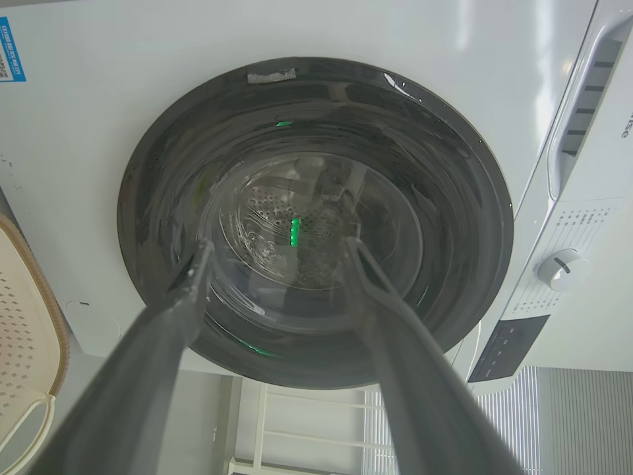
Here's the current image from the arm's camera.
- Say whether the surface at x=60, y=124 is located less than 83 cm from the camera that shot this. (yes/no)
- yes
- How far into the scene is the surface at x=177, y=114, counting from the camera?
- around 34.1 cm
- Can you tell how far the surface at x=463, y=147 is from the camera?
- around 33.5 cm
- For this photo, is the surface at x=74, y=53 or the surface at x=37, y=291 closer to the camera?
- the surface at x=74, y=53
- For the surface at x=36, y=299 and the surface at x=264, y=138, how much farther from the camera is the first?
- around 5.9 cm
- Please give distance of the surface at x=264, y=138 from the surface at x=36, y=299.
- around 38.6 cm
